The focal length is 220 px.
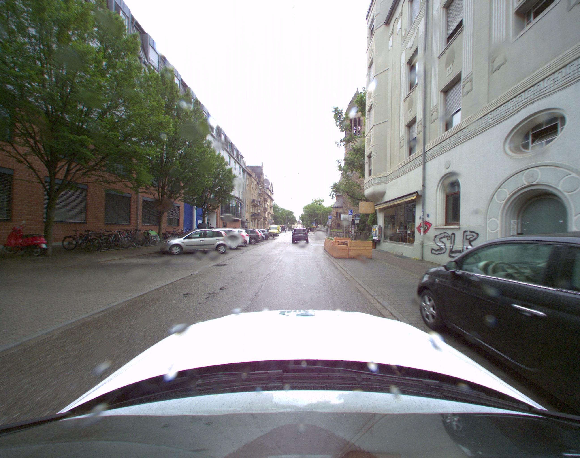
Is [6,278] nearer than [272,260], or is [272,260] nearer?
[6,278]

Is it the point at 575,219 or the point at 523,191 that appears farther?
the point at 523,191

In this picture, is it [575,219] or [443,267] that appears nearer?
[443,267]

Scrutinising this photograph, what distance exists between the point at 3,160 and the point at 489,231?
2043 cm

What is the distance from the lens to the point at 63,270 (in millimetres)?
7067

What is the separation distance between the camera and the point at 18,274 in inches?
251

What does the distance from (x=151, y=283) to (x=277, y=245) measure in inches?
554

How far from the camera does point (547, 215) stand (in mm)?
5421

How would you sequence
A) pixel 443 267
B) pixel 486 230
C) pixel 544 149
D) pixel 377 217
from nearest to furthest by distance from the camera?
pixel 443 267 → pixel 544 149 → pixel 486 230 → pixel 377 217

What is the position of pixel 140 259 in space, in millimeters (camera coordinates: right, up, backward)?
(-7245, -1473, -10231)

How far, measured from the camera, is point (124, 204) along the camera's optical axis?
17.5 metres

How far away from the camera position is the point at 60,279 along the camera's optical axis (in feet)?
19.7

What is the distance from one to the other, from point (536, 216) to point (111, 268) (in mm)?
13461

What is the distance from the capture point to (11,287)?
5.24 m

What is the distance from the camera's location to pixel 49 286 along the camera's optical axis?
214 inches

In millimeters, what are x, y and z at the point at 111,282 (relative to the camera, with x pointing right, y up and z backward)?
(-5079, -1502, -6024)

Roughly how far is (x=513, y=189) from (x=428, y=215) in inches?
158

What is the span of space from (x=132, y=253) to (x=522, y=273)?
14.2 meters

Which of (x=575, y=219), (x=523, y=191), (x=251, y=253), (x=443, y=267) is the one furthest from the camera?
(x=251, y=253)

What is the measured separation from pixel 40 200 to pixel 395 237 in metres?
22.8

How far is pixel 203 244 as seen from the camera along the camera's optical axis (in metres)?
12.7

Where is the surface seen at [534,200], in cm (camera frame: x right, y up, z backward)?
(642, 72, -581)

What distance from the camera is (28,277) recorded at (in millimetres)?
6104
